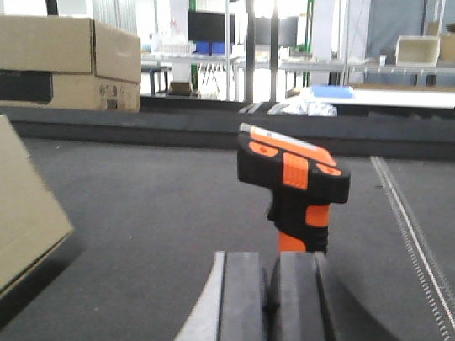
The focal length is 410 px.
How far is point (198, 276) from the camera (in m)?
0.47
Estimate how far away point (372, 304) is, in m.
0.43
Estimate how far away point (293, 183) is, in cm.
33.0
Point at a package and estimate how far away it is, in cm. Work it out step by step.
Location: (51, 55)
Endpoints: (68, 108), (71, 18)
Apparent span = sqrt((71 - 68)**2 + (108 - 18)**2) = 90 px
Physical span ~ 21.5 cm
Depth = focal length * physical span / apparent span = 410 * 21.5 / 90 = 97.9 cm
